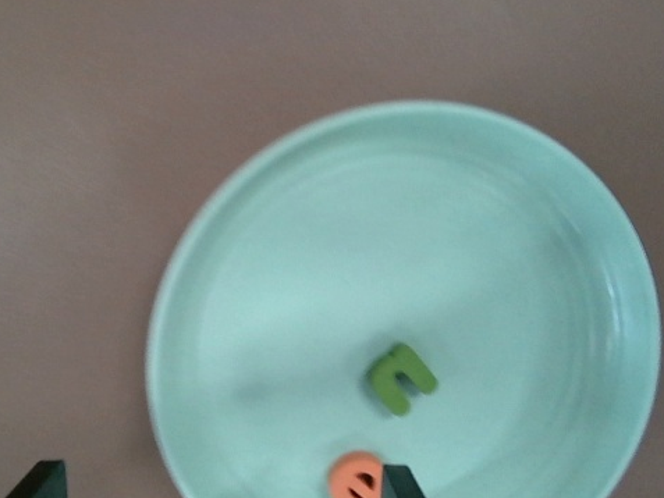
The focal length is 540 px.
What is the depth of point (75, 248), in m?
0.21
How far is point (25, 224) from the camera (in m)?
0.21
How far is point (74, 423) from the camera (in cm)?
22.6
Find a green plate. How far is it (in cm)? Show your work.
Location: (274, 294)
Edge pixels: (149, 406), (655, 289)
Size in the image = √((655 - 149)² + (406 - 289)²) = 519 px
Actual size ≈ 19.6 cm
Depth = focal length × actual size / size in the image = 540 × 19.6 / 519 = 20.4 cm
